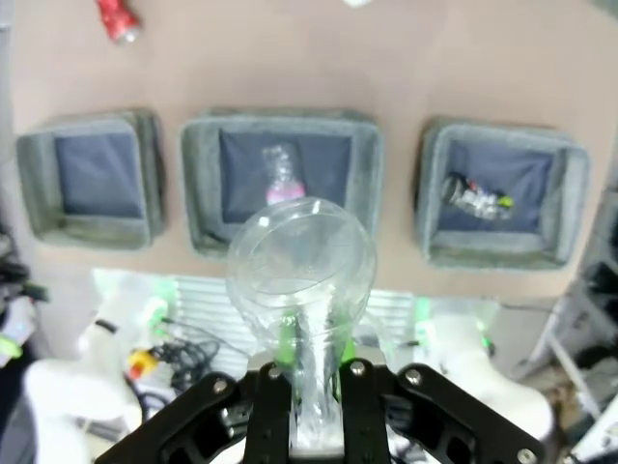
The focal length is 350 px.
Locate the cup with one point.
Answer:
(300, 262)

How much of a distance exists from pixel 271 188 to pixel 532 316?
1890 millimetres

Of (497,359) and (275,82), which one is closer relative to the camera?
(275,82)

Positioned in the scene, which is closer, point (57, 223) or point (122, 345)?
point (57, 223)

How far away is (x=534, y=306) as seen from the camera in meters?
1.698

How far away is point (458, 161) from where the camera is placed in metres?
0.523

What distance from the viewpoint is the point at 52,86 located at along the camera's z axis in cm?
49.6

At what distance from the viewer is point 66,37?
0.455 meters

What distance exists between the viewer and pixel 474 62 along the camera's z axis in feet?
1.503

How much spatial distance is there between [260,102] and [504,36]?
0.410 meters

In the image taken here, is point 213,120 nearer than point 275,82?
Yes

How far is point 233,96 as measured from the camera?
1.665ft

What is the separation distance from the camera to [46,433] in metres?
0.455

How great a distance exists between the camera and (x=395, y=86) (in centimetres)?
48.8

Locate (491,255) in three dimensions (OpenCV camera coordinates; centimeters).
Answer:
(32.0, 2.7, 55.3)

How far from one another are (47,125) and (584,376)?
10.542ft

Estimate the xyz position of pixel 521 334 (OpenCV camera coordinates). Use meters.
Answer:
(1.287, 0.567, 1.789)

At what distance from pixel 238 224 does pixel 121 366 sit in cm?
40.8
